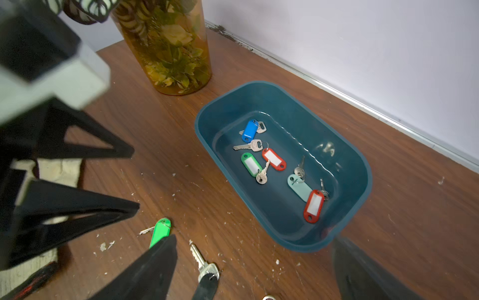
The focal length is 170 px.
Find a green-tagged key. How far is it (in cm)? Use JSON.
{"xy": [253, 167], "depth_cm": 29.5}
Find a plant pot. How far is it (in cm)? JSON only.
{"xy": [162, 28], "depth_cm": 29.0}
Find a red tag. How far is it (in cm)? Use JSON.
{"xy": [313, 207], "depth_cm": 25.9}
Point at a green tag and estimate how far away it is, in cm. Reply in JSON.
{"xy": [163, 224], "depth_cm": 24.8}
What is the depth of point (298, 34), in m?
0.394
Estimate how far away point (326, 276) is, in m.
0.219
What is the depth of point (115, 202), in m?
0.149
